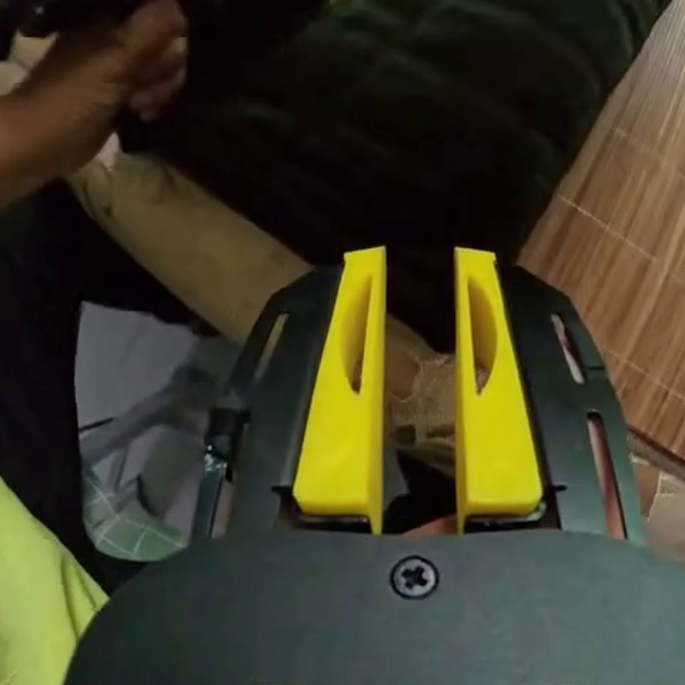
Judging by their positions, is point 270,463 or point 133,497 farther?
point 133,497

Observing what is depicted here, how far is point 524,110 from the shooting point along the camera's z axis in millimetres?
139

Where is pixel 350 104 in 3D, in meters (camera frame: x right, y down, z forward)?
(0.000, -0.104, 0.157)

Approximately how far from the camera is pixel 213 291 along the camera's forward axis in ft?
0.871

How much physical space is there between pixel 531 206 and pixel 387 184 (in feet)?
0.234

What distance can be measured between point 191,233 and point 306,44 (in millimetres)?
140

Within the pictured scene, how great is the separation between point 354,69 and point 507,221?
10.1cm

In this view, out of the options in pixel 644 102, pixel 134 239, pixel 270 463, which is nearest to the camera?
pixel 270 463

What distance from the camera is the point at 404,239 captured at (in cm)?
17.2

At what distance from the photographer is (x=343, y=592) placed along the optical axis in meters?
0.050

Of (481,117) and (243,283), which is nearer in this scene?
(481,117)

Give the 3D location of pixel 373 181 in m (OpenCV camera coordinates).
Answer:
(0.012, -0.070, 0.164)

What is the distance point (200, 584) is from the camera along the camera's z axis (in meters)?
0.053

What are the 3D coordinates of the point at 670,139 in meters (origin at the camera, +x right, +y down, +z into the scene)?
(0.221, -0.134, 0.185)

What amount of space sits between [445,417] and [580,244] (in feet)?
0.436

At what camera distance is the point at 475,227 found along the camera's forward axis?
0.164m

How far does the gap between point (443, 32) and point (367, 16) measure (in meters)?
0.040

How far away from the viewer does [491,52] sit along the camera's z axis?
13.2 centimetres

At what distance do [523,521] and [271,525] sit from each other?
4.3 centimetres

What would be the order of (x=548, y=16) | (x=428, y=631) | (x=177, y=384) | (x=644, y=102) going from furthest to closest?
(x=177, y=384) → (x=644, y=102) → (x=548, y=16) → (x=428, y=631)

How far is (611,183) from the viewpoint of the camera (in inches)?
7.71

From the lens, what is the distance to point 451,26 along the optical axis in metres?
0.136

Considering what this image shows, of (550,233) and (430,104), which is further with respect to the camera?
(550,233)
